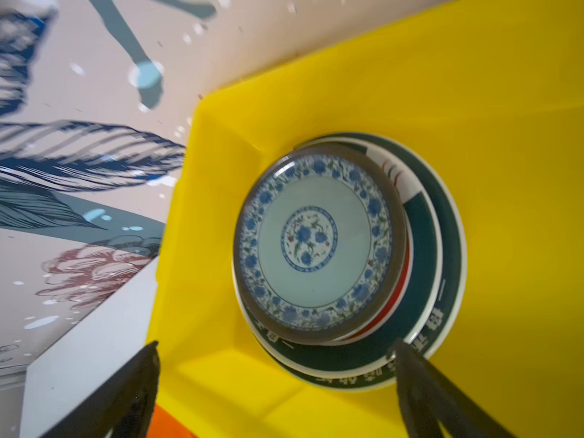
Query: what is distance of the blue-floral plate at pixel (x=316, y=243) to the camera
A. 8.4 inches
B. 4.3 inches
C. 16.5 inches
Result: A
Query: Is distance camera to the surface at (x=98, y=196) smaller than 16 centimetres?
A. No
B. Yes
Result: A
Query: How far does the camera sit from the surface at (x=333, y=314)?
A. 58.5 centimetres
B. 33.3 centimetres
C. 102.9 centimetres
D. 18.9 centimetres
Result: D
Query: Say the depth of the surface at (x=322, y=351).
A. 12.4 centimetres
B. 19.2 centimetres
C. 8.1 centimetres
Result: B
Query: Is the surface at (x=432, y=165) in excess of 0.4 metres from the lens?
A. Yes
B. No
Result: B
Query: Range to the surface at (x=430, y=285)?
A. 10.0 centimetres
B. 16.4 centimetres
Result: B
